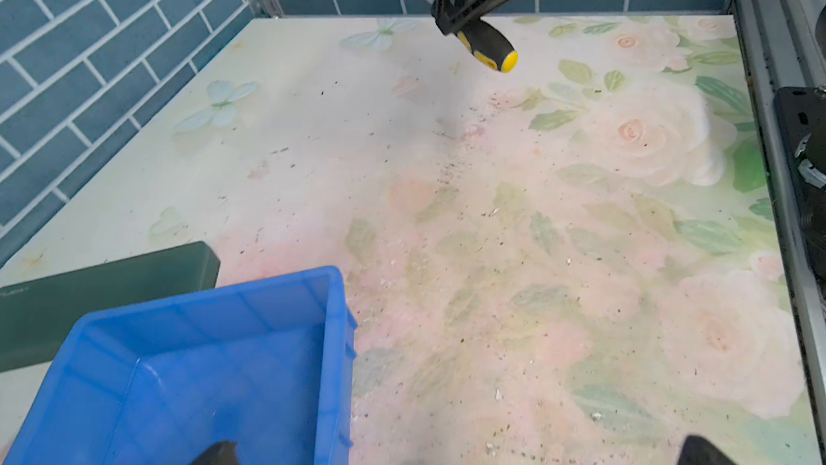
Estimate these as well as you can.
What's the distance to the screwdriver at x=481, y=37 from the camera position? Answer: 34.7 cm
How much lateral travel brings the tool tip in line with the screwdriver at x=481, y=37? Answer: 2.2 cm to the right
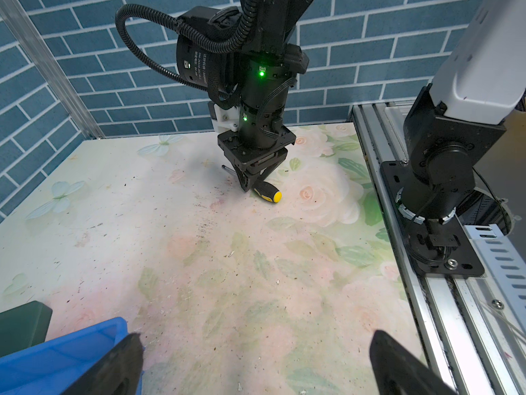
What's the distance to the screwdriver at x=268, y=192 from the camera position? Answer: 37.6 cm
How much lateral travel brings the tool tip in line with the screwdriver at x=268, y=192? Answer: 2.3 cm to the right
